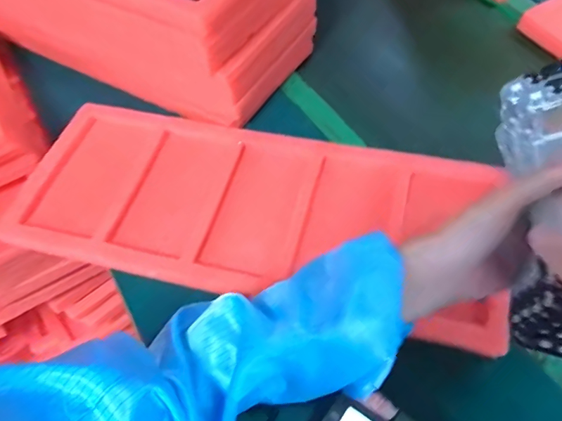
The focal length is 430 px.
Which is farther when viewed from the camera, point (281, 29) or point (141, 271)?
point (281, 29)

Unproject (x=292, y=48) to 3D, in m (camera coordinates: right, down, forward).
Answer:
(0.017, -0.223, 0.601)

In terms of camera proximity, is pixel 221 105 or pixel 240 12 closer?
pixel 240 12

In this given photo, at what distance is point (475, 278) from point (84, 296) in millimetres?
621

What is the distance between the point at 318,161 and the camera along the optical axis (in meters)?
0.52

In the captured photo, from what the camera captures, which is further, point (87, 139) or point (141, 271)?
point (87, 139)

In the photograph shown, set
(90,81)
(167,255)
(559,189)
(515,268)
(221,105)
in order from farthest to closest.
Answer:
(90,81)
(221,105)
(167,255)
(515,268)
(559,189)

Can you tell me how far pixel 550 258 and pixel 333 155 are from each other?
1.065 feet

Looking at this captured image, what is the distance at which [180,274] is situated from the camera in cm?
46.6

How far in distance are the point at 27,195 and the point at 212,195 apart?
0.22 meters

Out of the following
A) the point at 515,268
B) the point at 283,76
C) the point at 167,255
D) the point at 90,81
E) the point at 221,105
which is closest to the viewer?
the point at 515,268

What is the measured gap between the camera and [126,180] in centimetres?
53.0

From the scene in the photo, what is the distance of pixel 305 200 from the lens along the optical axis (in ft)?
1.59

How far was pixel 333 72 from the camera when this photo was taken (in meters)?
0.98

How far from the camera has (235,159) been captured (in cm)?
53.4

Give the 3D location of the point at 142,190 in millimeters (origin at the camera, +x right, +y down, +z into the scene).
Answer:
(-163, -23, 520)

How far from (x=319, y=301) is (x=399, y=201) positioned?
8.62 inches

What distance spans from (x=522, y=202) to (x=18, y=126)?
698 millimetres

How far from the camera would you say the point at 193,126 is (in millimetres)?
570

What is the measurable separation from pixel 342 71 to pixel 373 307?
2.654ft

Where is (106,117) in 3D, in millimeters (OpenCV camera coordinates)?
(-230, -123, 591)

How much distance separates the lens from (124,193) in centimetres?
51.7

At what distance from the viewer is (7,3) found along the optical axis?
659 millimetres
